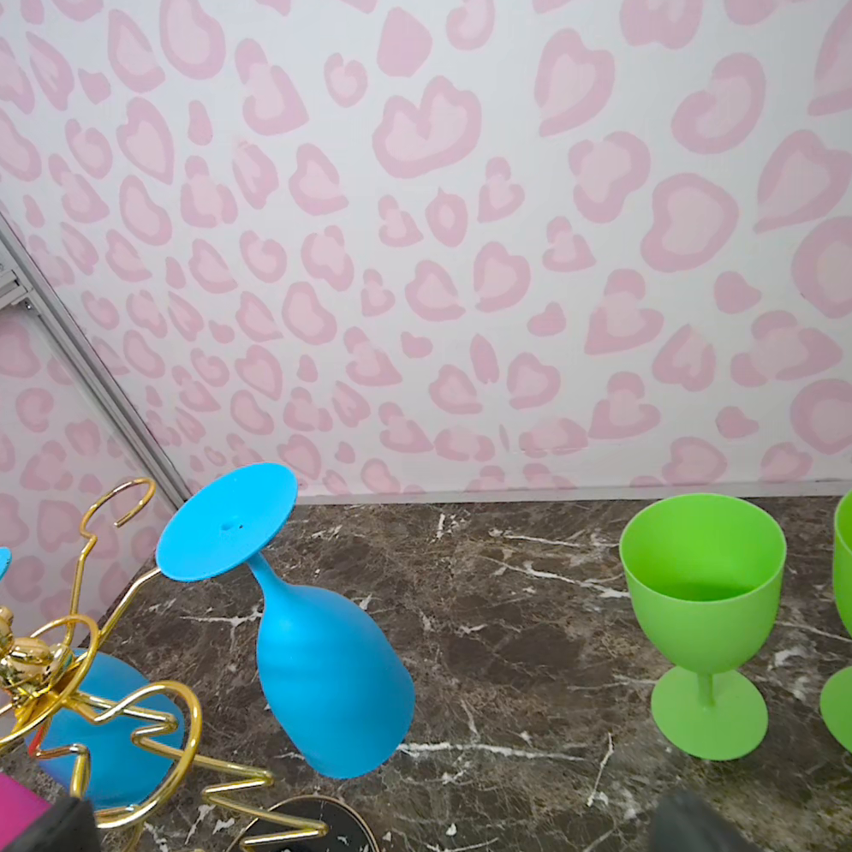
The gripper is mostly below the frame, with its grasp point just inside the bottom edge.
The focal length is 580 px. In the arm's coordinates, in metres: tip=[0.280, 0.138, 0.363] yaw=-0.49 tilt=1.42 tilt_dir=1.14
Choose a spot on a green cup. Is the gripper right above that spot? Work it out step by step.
Green cup: at (703, 547)
Where the gripper would land: below the image
Offset right in the image ≈ 0.148 m
Offset up in the image ≈ 0.233 m
Image right, in the arm's axes = (cos(yaw), sin(yaw)) = (cos(-0.49), sin(-0.49)) = (0.882, -0.471)
Image up, in the arm's axes = (-sin(yaw), cos(yaw)) = (0.471, 0.882)
Move = offset right × image right + offset up × image up = 0.148 × (0.882, -0.471) + 0.233 × (0.471, 0.882) = (0.240, 0.136) m
Goal = tip + move = (0.280, 0.138) + (0.240, 0.136) = (0.520, 0.274) m
Length of the move = √(0.240² + 0.136²) = 0.276 m
Lined up (within 0.02 m)? 0.276 ≥ 0.02, so no
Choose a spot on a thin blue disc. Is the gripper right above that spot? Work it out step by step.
Thin blue disc: at (223, 526)
Where the gripper would land: below the image
Offset right in the image ≈ -0.092 m
Offset up in the image ≈ 0.172 m
Image right, in the arm's axes = (cos(yaw), sin(yaw)) = (cos(-0.49), sin(-0.49)) = (0.882, -0.471)
Image up, in the arm's axes = (-sin(yaw), cos(yaw)) = (0.471, 0.882)
Move = offset right × image right + offset up × image up = -0.092 × (0.882, -0.471) + 0.172 × (0.471, 0.882) = (0.000, 0.195) m
Goal = tip + move = (0.280, 0.138) + (0.000, 0.195) = (0.280, 0.333) m
Length of the move = √(0.000² + 0.195²) = 0.195 m
Lined up (within 0.02 m)? 0.195 ≥ 0.02, so no
